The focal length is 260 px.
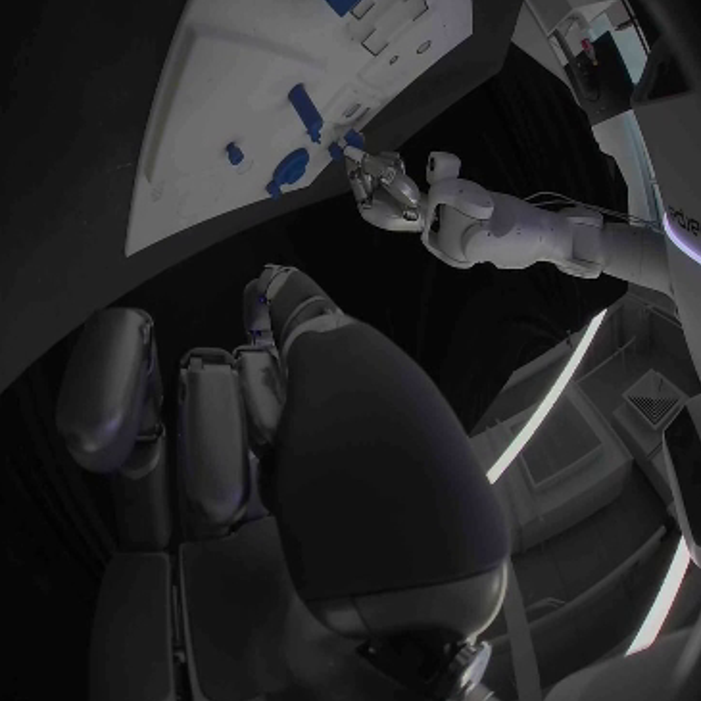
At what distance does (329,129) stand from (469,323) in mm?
977

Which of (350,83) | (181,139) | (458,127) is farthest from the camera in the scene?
(458,127)

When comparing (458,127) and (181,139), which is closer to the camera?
(181,139)

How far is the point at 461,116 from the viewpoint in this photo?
3.130 feet

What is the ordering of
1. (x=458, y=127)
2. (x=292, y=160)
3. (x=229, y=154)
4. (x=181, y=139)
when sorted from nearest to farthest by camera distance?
(x=181, y=139) → (x=229, y=154) → (x=292, y=160) → (x=458, y=127)

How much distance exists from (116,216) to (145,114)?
0.092 metres

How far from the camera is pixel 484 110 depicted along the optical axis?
0.962m

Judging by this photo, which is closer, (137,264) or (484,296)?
(137,264)

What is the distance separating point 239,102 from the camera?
14.9 centimetres

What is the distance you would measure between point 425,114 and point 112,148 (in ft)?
2.161

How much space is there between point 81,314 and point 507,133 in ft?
5.265

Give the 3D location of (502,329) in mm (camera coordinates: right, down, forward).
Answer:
(735, -83, 1146)

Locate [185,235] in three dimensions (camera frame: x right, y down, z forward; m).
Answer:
(-0.221, -0.130, 0.292)

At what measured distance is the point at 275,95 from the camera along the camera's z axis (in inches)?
6.68

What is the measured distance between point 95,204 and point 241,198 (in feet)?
0.720

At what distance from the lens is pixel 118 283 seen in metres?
0.235

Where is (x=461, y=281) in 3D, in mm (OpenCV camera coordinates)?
(484, -237, 1058)

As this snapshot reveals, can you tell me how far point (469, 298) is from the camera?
1078 millimetres

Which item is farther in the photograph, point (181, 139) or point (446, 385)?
point (446, 385)

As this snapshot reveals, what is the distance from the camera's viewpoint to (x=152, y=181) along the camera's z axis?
144 millimetres

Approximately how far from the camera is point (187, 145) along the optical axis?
0.475 feet

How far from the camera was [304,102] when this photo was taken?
180mm
